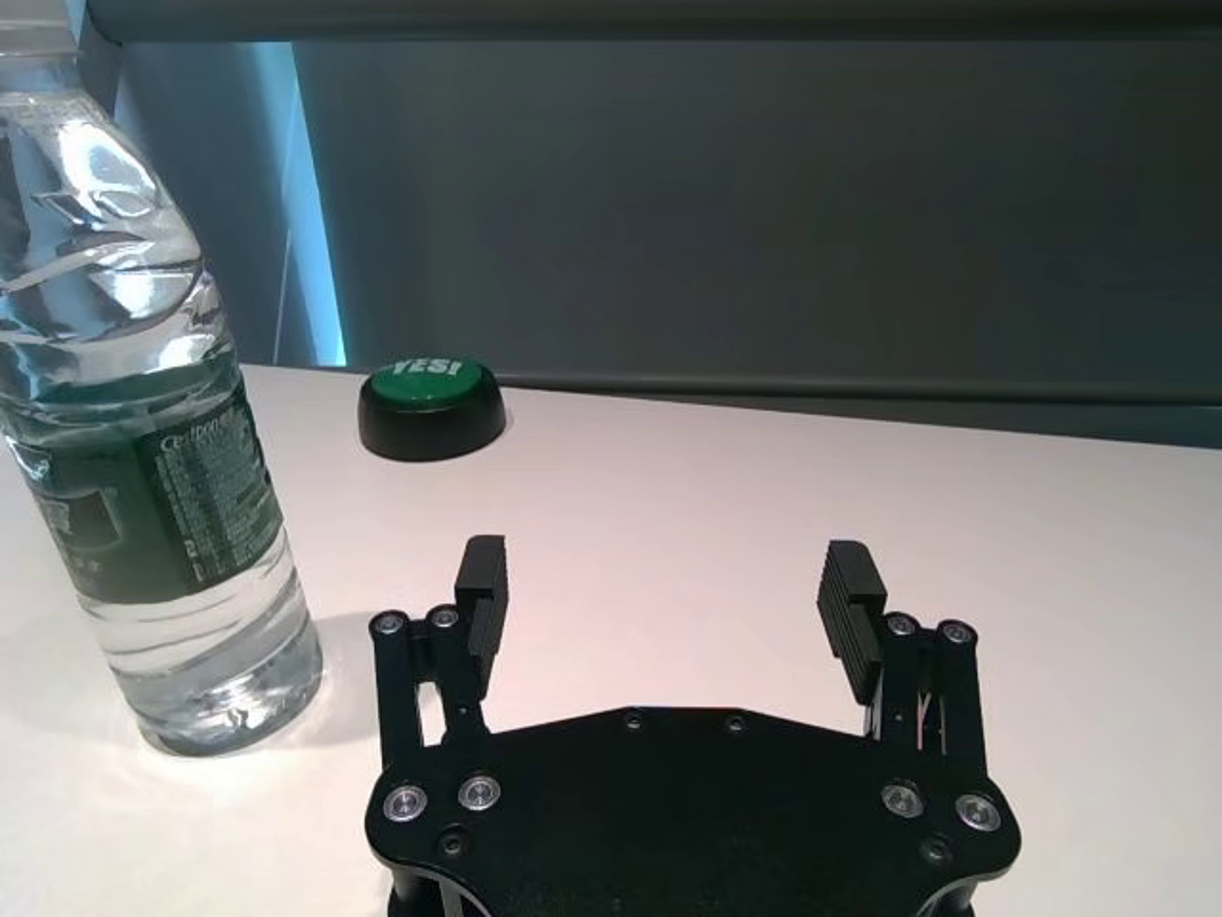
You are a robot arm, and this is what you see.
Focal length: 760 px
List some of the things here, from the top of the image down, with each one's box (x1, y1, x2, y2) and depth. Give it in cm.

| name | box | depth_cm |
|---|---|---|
| clear plastic water bottle | [0, 46, 323, 755] | 19.6 |
| green push button | [372, 357, 485, 411] | 43.0 |

